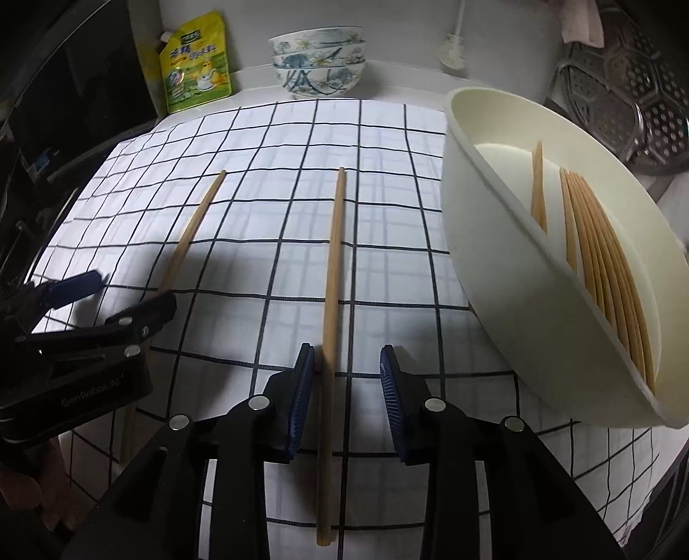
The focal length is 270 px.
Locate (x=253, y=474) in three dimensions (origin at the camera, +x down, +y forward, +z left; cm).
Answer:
(4.4, 5.1, 2.3)

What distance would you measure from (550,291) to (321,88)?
0.31m

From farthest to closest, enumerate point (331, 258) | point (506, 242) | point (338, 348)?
point (331, 258) > point (338, 348) > point (506, 242)

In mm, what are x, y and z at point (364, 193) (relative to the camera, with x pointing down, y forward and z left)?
(-74, 186, -14)

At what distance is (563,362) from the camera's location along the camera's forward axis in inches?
2.92

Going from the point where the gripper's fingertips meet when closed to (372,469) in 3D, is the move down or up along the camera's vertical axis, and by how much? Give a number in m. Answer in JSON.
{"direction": "down", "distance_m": 0.045}

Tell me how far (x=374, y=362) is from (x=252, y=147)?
0.22 m

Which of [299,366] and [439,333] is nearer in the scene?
[299,366]

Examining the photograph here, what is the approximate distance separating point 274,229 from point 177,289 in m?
0.08

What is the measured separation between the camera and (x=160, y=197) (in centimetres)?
18.8

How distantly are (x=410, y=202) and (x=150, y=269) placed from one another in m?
0.20

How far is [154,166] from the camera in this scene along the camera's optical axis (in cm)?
21.4

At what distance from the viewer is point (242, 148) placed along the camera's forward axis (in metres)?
0.22

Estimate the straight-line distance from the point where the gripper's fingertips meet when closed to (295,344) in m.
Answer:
0.03

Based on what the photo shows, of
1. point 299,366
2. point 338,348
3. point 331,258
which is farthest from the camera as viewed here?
point 331,258

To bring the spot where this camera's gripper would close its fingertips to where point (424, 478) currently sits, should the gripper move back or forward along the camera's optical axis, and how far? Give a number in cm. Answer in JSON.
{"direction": "back", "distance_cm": 2.9}

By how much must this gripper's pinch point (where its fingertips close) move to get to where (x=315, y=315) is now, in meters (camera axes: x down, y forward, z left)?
(-0.025, 0.010, 0.017)

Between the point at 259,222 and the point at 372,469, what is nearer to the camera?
the point at 372,469

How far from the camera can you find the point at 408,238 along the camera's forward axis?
0.17m

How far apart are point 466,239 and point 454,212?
0.02 m

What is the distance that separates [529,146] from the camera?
196 mm

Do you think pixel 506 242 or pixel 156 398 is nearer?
pixel 506 242

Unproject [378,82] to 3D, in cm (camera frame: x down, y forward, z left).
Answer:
(-34.1, 32.6, -5.2)

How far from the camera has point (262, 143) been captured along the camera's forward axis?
22.1cm

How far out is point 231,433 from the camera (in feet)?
0.21

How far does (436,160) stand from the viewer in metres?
0.21

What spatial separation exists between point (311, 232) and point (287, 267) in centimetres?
3.0
